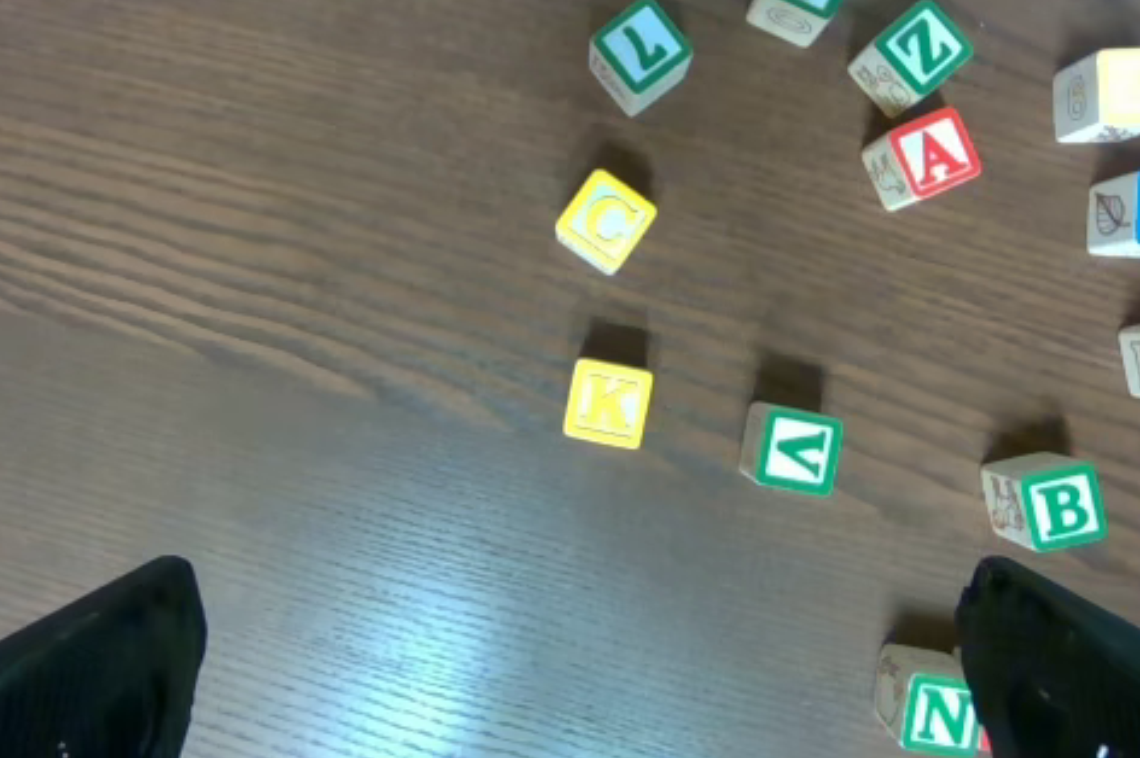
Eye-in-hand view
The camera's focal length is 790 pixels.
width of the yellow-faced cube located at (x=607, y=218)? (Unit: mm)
approximately 30 mm
